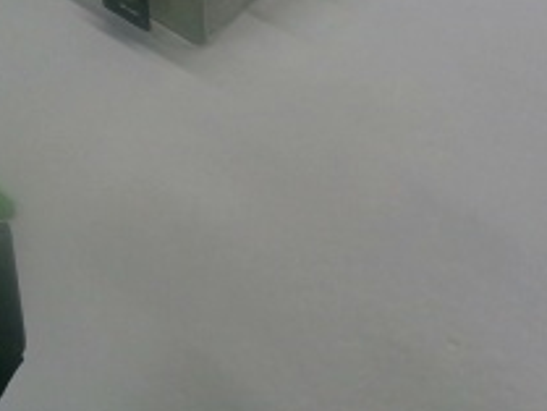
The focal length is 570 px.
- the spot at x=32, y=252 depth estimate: 211 millimeters
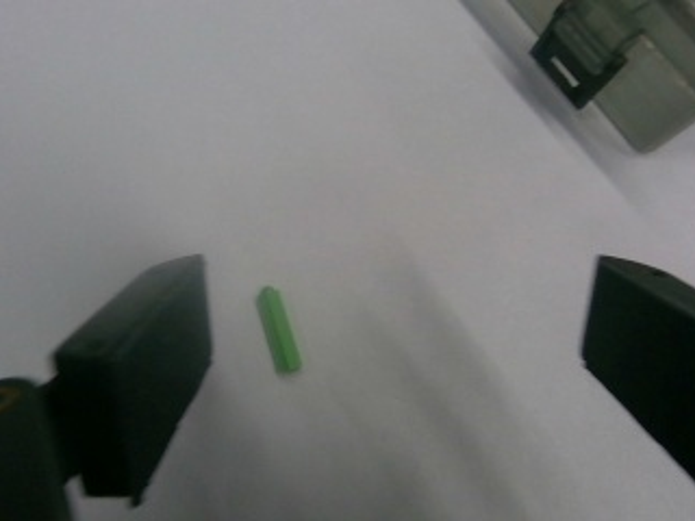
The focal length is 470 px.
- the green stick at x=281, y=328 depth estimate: 140 millimeters
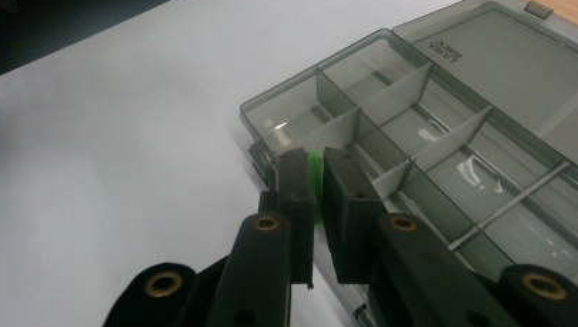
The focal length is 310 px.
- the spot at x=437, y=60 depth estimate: 262 millimeters
